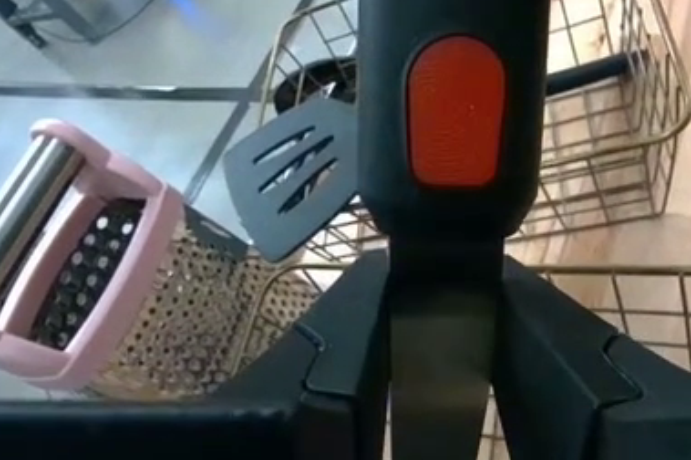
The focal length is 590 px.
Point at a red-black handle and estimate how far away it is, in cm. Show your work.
Position in the image: (454, 73)
Opposite edges: (359, 46), (545, 49)
Apparent span = sqrt((545 - 359)^2 + (49 - 46)^2) = 186 px
Actual span: about 2.6 cm
Distance from the camera = focal length * actual span / apparent span = 590 * 2.6 / 186 = 8.2 cm
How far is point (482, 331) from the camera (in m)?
0.094
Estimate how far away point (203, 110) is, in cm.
237.0
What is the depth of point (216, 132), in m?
2.235
